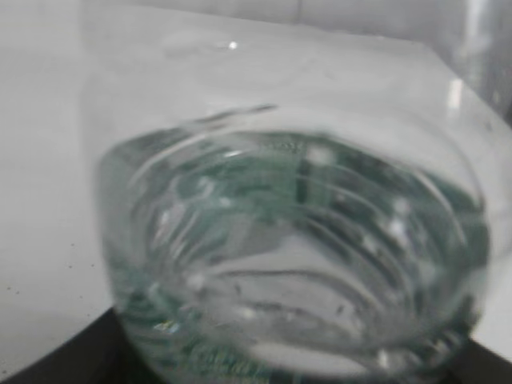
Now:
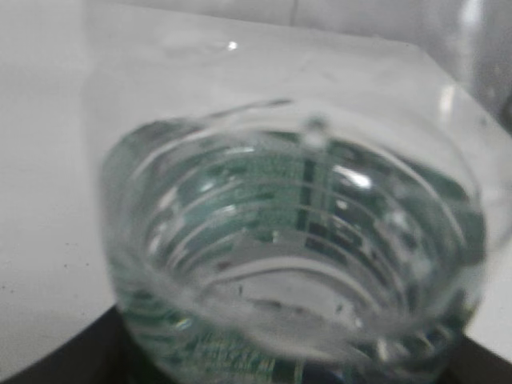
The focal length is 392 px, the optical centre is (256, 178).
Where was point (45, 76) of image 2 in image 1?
[49, 74]
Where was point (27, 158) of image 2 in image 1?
[31, 157]
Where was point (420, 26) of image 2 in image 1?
[425, 25]
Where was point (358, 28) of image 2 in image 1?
[362, 26]
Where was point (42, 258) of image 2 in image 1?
[46, 258]
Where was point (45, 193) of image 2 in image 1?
[49, 192]
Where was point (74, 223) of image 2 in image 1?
[78, 223]
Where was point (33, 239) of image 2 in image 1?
[37, 239]
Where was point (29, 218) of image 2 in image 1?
[33, 218]
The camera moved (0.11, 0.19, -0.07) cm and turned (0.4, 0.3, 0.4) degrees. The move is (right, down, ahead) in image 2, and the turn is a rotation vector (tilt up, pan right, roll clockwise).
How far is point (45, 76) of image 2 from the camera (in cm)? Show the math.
Same point in image 1: (49, 74)
Lens distortion: small
Without the rotation = (49, 74) rotated by (-0.4, -0.3, -0.4) degrees = (46, 78)
Parallax in y = 78 - 76 = 2 px, too small to triangulate
Estimated depth ≈ 32.3 cm
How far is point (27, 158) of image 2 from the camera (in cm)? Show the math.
Same point in image 1: (31, 157)
Lens distortion: small
Without the rotation = (31, 157) rotated by (-0.4, -0.3, -0.4) degrees = (28, 161)
Parallax in y = 161 - 158 = 3 px, too small to triangulate
Estimated depth ≈ 22.4 cm
